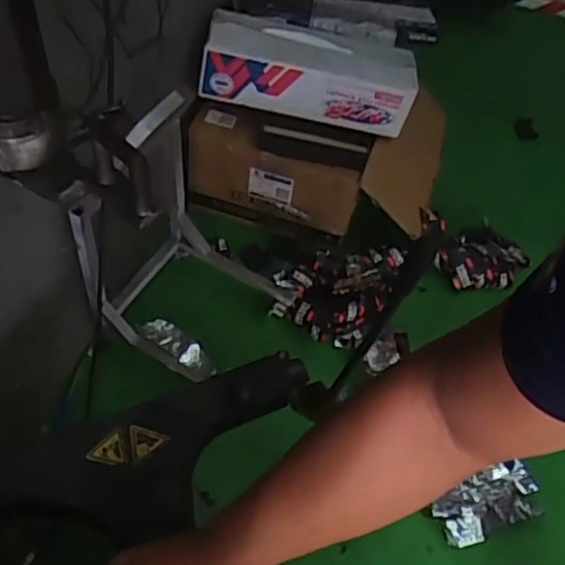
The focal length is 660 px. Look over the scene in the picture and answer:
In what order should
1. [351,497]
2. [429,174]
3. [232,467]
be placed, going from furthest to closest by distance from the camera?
[429,174] → [232,467] → [351,497]

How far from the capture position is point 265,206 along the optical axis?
1575mm

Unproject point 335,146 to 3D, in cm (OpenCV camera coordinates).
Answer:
(11.8, -30.0, 147.2)

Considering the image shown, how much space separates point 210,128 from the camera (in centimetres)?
149.1

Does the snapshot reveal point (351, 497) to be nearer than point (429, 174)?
Yes

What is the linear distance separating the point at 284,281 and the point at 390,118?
0.433m

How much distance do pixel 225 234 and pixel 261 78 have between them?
0.388 m

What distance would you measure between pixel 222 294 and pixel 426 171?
1.919ft

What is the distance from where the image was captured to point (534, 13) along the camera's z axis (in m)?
2.004

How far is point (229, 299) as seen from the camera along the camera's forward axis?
4.898 ft

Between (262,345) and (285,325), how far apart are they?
0.071 meters

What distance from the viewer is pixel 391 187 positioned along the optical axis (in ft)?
5.019

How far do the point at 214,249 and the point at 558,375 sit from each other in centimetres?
124.9

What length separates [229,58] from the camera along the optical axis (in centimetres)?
136.0

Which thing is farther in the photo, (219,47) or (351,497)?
(219,47)

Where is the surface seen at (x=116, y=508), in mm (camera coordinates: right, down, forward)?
(-215, 293, 855)

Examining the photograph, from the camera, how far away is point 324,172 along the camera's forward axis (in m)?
1.466

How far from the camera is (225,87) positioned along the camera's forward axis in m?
1.416

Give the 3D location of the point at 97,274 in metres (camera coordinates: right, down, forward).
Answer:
(-0.350, -0.015, 1.246)

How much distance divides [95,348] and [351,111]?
2.434ft

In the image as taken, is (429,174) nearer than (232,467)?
No

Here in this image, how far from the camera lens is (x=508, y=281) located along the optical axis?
1583mm

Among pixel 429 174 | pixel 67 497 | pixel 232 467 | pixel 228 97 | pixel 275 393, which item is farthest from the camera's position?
pixel 429 174
